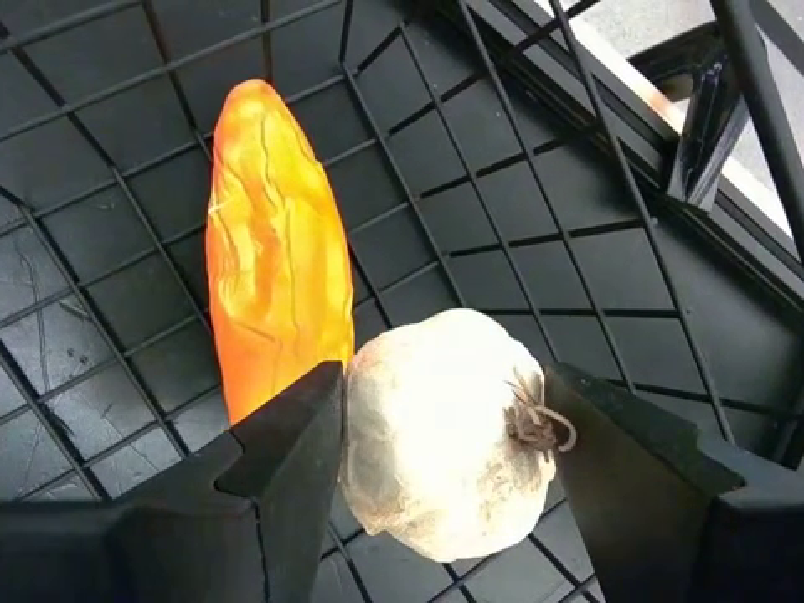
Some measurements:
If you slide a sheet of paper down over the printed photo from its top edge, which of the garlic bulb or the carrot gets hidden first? the carrot
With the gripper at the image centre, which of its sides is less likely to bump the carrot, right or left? right
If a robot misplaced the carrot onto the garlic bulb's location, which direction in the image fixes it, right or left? left
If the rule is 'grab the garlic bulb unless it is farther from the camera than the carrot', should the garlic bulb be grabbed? yes
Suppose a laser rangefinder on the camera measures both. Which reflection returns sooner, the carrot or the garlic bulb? the garlic bulb
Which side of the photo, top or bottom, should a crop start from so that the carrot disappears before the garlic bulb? top
